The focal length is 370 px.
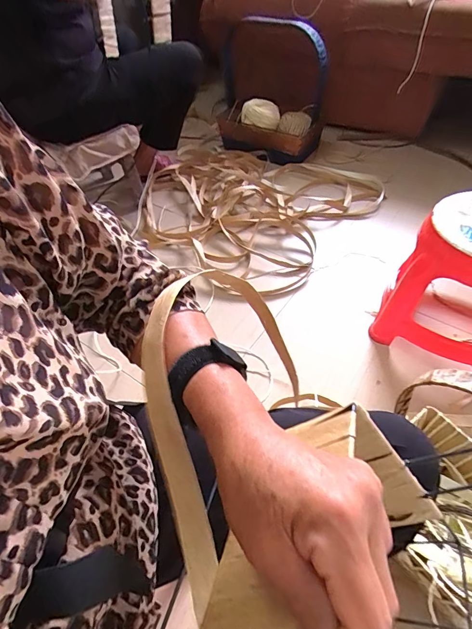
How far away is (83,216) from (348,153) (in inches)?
68.45

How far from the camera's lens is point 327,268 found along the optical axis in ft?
3.824

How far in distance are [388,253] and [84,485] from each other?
113.0cm

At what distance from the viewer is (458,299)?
3.459 feet

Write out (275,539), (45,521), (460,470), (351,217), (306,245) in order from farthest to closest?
(351,217) > (306,245) > (460,470) > (45,521) > (275,539)

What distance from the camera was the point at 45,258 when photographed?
9.42 inches

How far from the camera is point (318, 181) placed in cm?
150.8

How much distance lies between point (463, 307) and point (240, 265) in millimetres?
671

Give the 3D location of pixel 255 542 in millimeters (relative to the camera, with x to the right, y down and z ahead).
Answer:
(10, 112, 180)

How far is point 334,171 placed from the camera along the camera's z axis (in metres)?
1.517

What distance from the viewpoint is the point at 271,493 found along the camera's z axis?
0.181 m

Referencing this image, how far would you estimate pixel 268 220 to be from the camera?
127.0cm

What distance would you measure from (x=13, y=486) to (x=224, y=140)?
1.813 m

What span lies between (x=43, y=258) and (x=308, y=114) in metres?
1.607

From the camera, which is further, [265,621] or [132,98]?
[132,98]

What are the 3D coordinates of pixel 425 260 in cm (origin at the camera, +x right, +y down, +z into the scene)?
(41.2, -11.7, 79.8)

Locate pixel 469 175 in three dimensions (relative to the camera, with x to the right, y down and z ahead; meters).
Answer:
(0.998, -0.595, 1.562)

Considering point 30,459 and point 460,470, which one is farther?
point 460,470

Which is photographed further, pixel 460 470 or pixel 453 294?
pixel 453 294

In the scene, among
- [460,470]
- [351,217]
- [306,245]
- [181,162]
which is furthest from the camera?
[181,162]

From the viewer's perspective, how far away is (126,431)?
392mm

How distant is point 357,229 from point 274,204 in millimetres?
319

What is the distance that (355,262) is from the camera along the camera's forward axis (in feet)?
3.862
